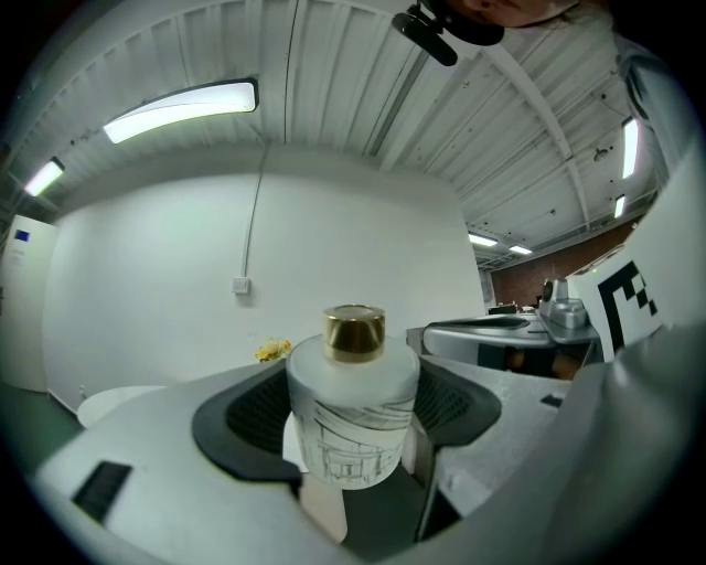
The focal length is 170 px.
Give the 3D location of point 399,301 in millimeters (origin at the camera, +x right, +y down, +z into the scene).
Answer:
(310, 142, 1102)

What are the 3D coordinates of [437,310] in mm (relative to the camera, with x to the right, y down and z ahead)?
(634, 227, 1185)

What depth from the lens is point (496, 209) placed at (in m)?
2.200

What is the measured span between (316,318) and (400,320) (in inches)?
21.75

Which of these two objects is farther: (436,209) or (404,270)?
(436,209)

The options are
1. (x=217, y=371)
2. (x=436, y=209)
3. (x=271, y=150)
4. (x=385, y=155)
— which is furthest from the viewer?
(x=436, y=209)

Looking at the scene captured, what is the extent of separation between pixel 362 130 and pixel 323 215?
2.896 feet

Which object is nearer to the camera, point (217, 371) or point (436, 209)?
point (217, 371)

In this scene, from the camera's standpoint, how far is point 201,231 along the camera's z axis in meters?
0.807

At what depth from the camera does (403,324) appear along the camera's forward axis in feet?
3.509

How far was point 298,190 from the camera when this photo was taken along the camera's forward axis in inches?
41.91

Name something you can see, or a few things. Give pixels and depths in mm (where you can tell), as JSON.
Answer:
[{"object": "gold cap", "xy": [354, 330], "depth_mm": 65}, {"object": "bottle", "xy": [351, 408]}]

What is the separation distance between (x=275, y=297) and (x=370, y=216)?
33.74 inches

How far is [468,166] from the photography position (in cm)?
145.8

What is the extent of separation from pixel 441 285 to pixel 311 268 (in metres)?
1.008

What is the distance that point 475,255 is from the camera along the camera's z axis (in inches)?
175.20

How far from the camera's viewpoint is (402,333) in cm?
105.3

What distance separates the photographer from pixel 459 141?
1179 mm
